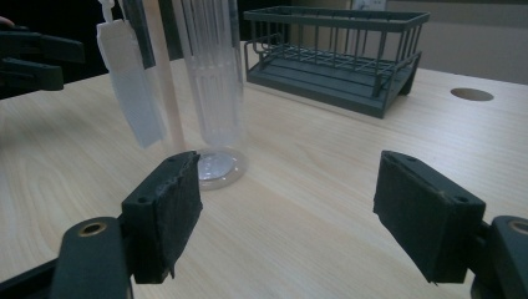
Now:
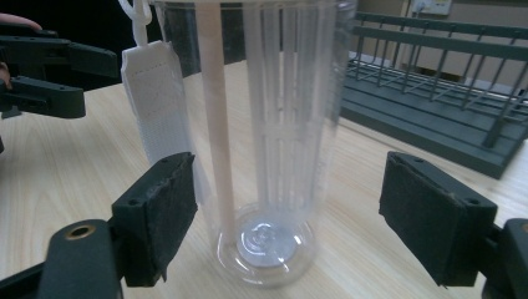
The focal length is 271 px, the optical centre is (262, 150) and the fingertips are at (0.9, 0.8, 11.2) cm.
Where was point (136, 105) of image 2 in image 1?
[108, 61]
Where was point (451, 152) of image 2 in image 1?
[354, 105]
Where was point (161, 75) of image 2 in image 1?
[123, 42]
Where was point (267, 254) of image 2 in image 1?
[212, 173]
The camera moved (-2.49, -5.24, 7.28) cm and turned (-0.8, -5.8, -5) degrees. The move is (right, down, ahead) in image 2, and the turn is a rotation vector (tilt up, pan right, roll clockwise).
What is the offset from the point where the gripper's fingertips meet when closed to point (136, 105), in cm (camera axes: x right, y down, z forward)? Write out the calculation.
Match in image 1: (108, 61)
Lens distortion: small
Corrected for the turn = (108, 61) rotated by (0.8, 5.8, 5) degrees = (150, 50)
Disparity in y = 50 - 105 = -55 px
Pixels from centre = 50 - 150 = -100 px
Depth = (focal length × move down - pixels from centre × move ahead) / disparity = (271 × (-5.24) - (-100) × 7.28) / (-55) = (-1420.04 - (-728)) / (-55) = -692.04 / (-55) = 12.6 cm
Right of the camera = (x - centre x) × depth / focal length = (136 - 262) × 12.6 / 271 = -5.9 cm
Down from the camera = (y - centre y) × depth / focal length = (105 - 150) × 12.6 / 271 = -2.1 cm
From the fingertips = (right, down, depth) - fingertips = (-5.9, -2.1, 12.6) - (0.9, 0.8, 11.2) = (-6.8, -2.9, 1.4) cm
Between the fingers? no
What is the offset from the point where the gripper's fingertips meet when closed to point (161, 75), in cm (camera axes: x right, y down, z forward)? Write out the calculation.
Match in image 1: (123, 42)
Lens distortion: small
Corrected for the turn = (123, 42) rotated by (0.8, 5.8, 5) degrees = (165, 32)
Disparity in y = 32 - 75 = -43 px
Pixels from centre = 32 - 150 = -118 px
Depth = (focal length × move down - pixels from centre × move ahead) / disparity = (271 × (-5.24) - (-118) × 7.28) / (-43) = (-1420.04 - (-859.04)) / (-43) = -561 / (-43) = 13.0 cm
Right of the camera = (x - centre x) × depth / focal length = (161 - 262) × 13.0 / 271 = -4.8 cm
Down from the camera = (y - centre y) × depth / focal length = (75 - 150) × 13.0 / 271 = -3.6 cm
From the fingertips = (right, down, depth) - fingertips = (-4.8, -3.6, 13.0) - (0.9, 0.8, 11.2) = (-5.7, -4.4, 1.8) cm
Between the fingers? no
